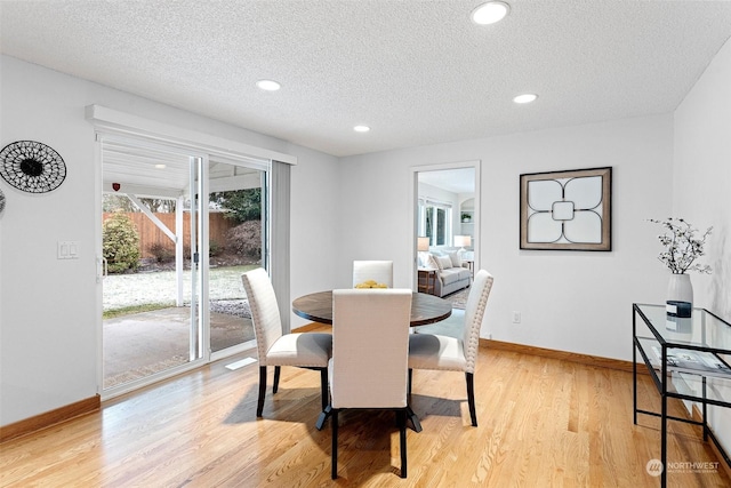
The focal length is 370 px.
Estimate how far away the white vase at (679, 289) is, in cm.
217.8
